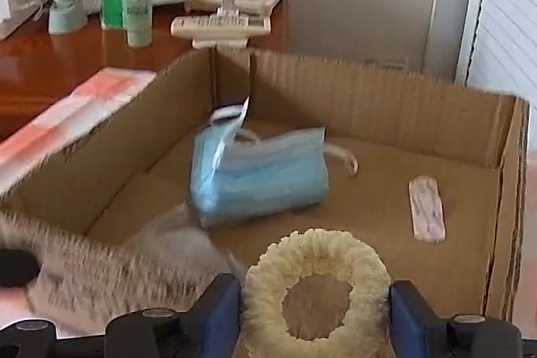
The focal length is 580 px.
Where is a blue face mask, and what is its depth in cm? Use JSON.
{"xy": [238, 179], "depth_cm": 33.0}
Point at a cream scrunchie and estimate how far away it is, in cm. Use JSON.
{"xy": [333, 253], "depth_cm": 15.7}
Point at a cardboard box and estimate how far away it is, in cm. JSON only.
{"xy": [406, 126], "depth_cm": 43.2}
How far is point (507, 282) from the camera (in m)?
0.23
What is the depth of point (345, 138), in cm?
45.0
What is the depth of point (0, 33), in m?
0.75
